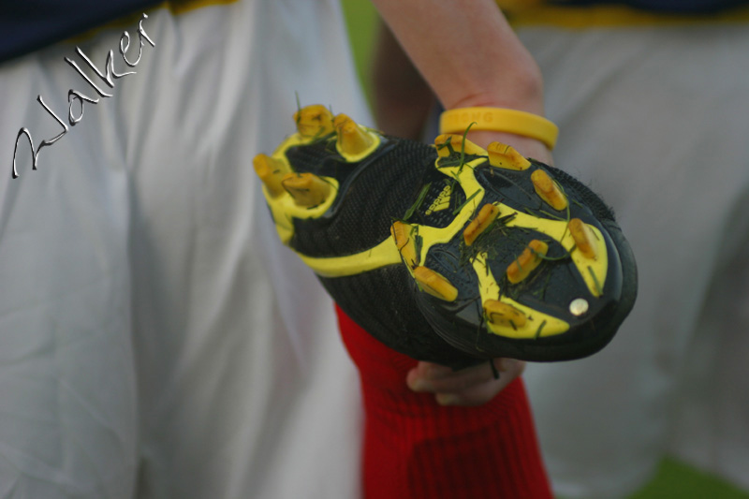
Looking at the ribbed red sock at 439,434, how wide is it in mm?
~94 millimeters.
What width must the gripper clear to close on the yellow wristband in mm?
~13 millimeters.
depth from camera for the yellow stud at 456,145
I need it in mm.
~462 millimeters.
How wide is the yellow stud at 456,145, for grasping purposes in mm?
~9 millimeters.
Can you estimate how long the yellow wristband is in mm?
~66 millimeters.
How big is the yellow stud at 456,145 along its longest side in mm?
~26 millimeters.
